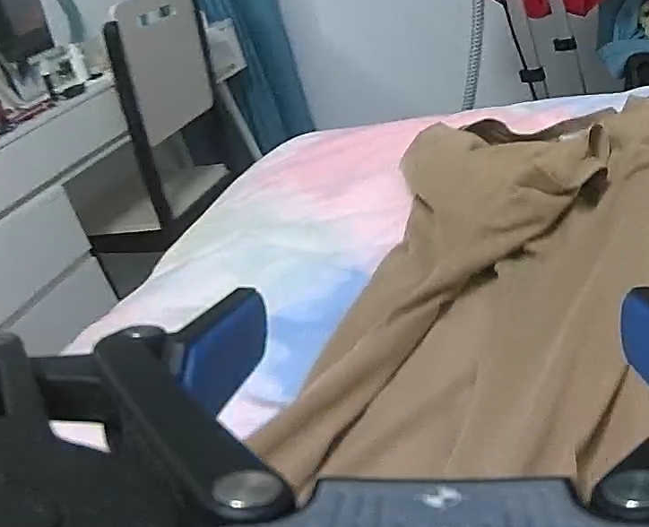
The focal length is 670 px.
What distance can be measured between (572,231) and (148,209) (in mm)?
1397

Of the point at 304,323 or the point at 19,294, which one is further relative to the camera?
the point at 19,294

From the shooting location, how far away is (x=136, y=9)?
1.427 meters

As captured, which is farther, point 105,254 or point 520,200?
point 105,254

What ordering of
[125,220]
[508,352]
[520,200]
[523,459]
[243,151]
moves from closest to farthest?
[523,459] → [508,352] → [520,200] → [125,220] → [243,151]

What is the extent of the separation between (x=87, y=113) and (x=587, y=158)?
1.256 meters

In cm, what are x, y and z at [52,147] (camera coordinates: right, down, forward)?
(-62.2, -23.4, 140.8)

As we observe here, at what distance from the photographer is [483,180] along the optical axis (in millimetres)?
568

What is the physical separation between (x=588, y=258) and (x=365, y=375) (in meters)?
0.183

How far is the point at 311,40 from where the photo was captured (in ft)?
6.685

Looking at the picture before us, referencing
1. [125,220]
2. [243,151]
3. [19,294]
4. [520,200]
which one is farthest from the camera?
[243,151]

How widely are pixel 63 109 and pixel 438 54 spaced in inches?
42.08

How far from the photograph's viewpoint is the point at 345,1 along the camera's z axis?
191.6cm

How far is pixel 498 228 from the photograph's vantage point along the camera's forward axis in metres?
0.532

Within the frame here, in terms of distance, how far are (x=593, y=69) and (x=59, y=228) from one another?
4.221 feet

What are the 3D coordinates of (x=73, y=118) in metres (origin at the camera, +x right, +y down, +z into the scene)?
(-0.593, -0.310, 1.458)

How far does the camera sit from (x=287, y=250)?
67.2cm

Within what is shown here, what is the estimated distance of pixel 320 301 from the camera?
0.575 m

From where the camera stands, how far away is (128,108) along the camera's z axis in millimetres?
1463

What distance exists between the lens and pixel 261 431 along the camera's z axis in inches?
17.35

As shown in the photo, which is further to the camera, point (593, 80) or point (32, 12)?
point (32, 12)

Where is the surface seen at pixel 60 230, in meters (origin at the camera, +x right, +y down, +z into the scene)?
(-0.596, -0.052, 1.423)

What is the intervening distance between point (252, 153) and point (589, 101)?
1448 millimetres
